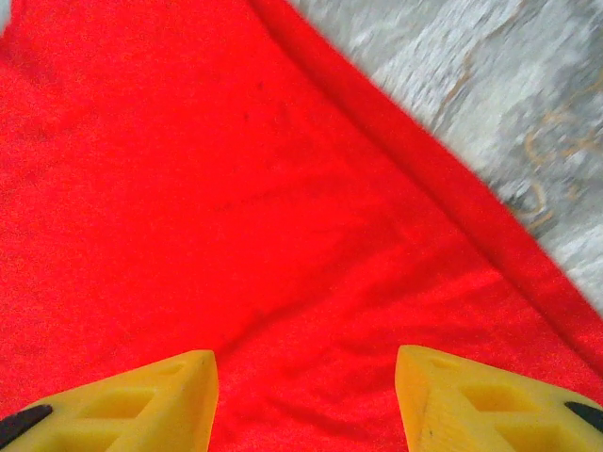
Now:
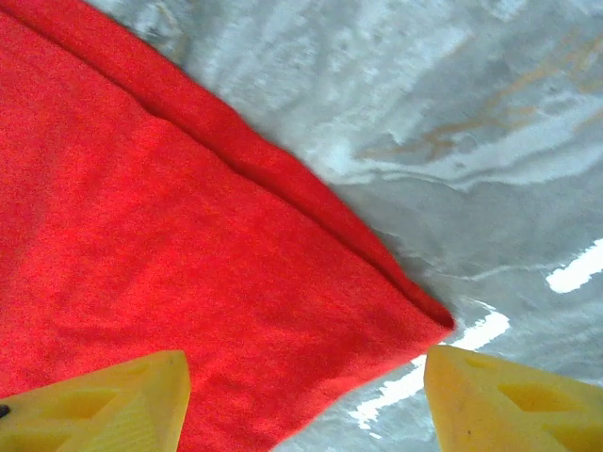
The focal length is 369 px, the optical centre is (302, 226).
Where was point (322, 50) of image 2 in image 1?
out of view
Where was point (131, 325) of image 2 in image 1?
[359, 422]
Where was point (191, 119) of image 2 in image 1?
[527, 281]
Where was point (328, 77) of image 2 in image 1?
out of view
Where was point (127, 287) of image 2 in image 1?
[373, 389]
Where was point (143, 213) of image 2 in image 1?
[428, 335]
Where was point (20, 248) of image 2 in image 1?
[264, 311]
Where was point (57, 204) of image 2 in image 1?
[331, 292]
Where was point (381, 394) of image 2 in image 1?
out of view
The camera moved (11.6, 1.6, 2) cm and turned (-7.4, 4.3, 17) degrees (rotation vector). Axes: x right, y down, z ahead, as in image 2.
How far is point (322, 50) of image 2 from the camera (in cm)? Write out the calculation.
Match in image 1: out of view, so can't triangulate
Depth ≈ 10.9 cm
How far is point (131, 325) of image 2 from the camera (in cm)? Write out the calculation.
Match in image 1: (359, 422)
Lens distortion: small
Corrected for the turn = (359, 422) rotated by (7.4, -4.3, -17) degrees = (373, 344)
Shift in x = 373 - 131 = 242 px
Pixels from centre = 373 - 302 = 71 px
Depth = (focal length × move right - pixels from centre × move ahead) / shift = (369 × 11.6 - 71 × 2) / 242 = (4280.4 - 142) / 242 = 4138.4 / 242 = 17.1 cm
